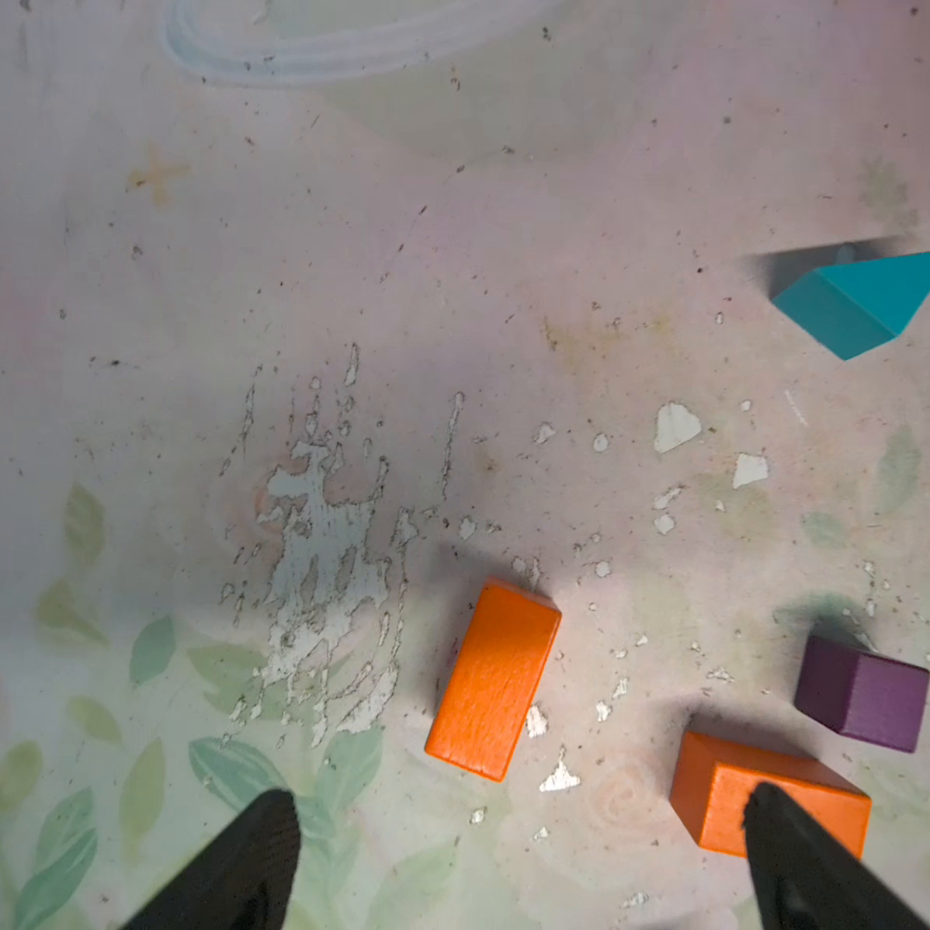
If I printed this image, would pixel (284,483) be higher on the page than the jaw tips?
yes
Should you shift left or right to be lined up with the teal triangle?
right
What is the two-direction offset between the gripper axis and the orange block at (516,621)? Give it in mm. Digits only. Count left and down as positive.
(2, 32)
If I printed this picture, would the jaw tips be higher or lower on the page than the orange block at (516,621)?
lower
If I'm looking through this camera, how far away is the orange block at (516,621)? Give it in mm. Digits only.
179
